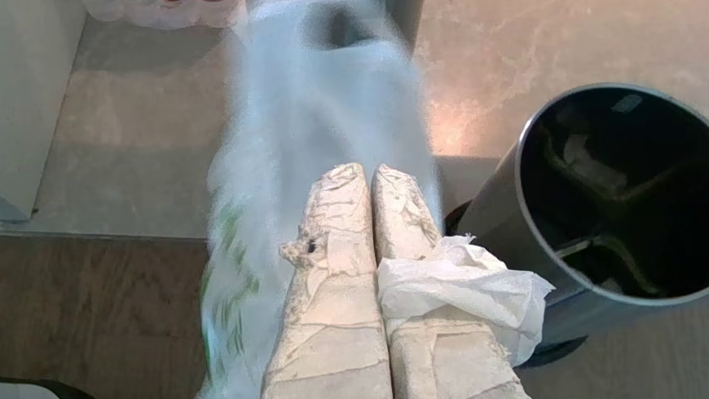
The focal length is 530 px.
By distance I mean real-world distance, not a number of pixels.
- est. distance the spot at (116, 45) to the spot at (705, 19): 995 millimeters
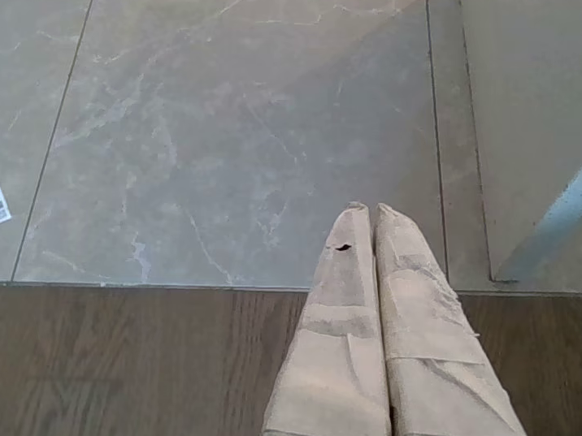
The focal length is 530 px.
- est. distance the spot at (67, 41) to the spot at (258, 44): 338 millimeters
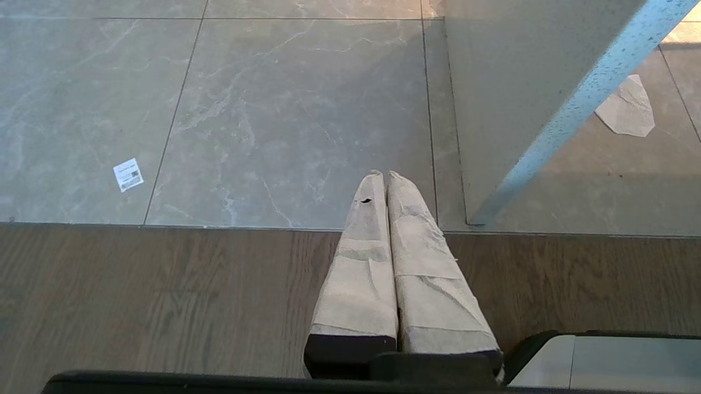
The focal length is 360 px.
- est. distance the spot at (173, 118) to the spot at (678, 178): 1158 millimeters
